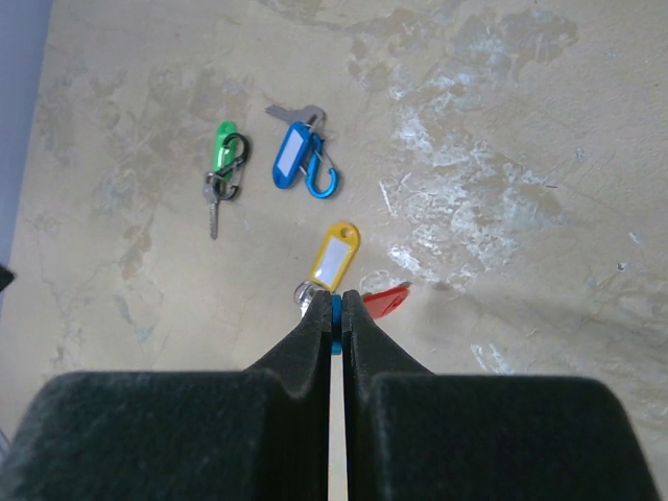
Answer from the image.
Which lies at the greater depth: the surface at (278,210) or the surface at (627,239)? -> The surface at (278,210).
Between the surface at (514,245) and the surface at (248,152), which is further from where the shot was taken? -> The surface at (248,152).
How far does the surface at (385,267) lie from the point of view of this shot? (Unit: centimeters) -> 23.9 centimeters.
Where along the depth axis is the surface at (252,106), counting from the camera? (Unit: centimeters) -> 30.4 centimeters.
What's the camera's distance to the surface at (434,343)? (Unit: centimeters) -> 22.2 centimeters.
